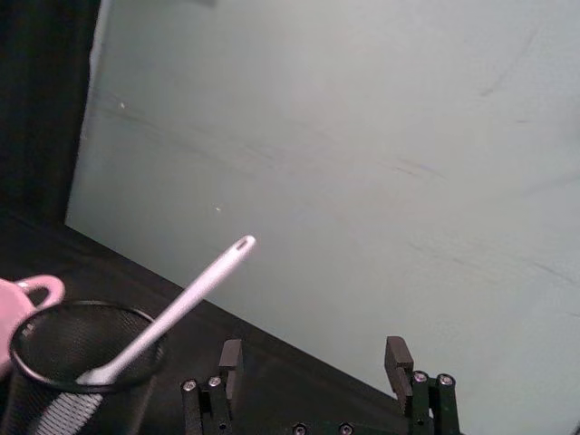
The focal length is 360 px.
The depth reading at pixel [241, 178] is 78.3 centimeters.
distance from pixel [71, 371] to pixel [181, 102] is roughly 67.1 centimeters
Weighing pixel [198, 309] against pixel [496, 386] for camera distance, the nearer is pixel [198, 309].
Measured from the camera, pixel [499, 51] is 61.0 centimeters away.
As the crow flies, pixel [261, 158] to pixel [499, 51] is 47.7 centimeters.
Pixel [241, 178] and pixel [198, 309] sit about 37.9 centimeters from each other.
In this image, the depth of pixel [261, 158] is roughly 76.4 centimeters.
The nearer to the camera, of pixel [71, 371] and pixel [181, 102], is pixel [71, 371].
